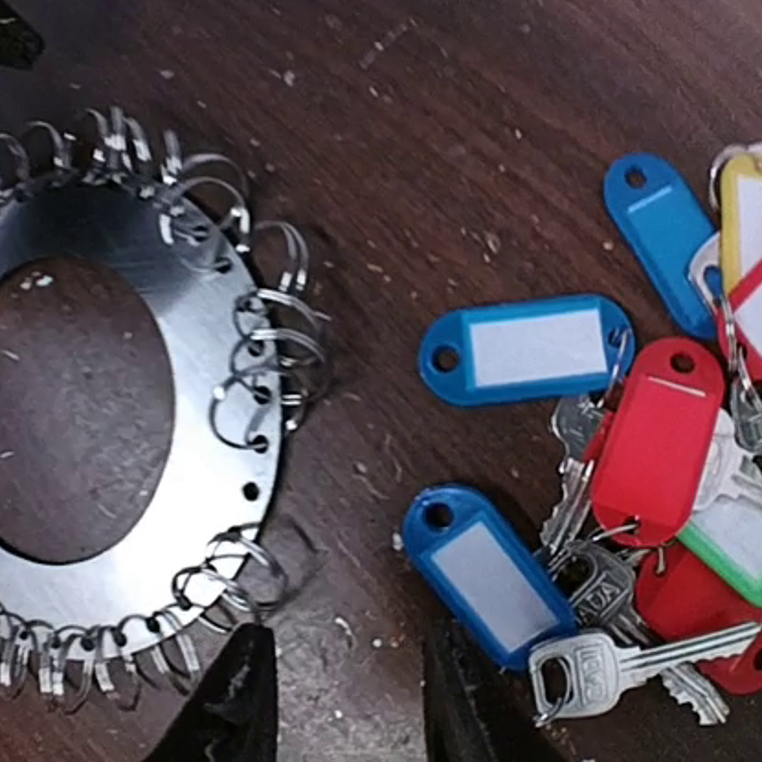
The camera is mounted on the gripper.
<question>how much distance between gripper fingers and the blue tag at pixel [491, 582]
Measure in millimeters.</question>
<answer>43 mm</answer>
